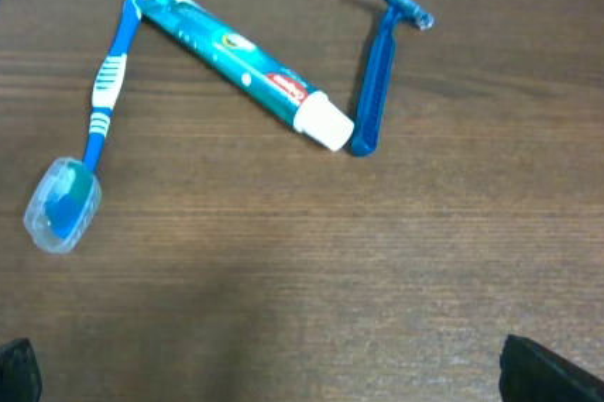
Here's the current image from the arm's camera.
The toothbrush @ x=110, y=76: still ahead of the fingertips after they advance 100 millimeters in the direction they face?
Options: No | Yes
Yes
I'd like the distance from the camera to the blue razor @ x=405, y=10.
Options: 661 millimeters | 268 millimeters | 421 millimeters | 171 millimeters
268 millimeters
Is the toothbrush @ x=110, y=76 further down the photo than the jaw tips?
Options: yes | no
no
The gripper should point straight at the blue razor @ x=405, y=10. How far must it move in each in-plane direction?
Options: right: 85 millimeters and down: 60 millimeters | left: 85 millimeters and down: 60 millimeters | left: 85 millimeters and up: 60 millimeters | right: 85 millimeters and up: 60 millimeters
right: 85 millimeters and up: 60 millimeters
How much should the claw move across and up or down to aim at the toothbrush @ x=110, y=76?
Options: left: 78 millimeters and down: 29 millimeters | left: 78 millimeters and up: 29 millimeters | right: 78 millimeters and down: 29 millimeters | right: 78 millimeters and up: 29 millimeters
left: 78 millimeters and up: 29 millimeters
